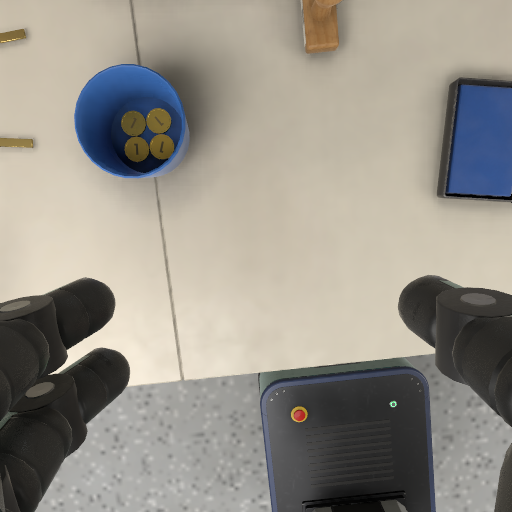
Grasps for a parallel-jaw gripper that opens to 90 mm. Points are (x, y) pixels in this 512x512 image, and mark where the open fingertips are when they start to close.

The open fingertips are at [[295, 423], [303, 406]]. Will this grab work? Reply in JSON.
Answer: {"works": false, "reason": "slips"}

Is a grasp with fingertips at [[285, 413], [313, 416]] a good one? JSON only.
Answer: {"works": true}

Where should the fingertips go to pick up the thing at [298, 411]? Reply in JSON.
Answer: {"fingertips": [[289, 415], [309, 414]]}

